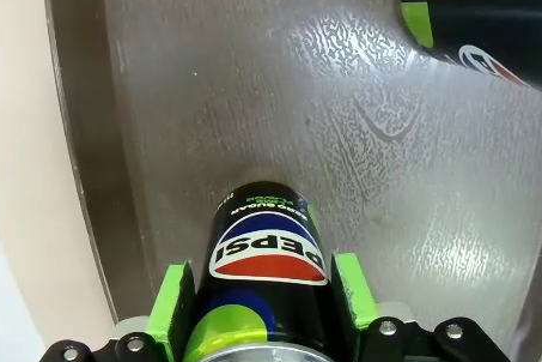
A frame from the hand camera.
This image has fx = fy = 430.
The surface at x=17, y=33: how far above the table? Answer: 0.0 cm
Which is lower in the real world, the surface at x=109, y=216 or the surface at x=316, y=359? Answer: the surface at x=109, y=216
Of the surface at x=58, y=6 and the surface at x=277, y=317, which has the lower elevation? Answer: the surface at x=58, y=6
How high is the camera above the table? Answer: 20.1 cm
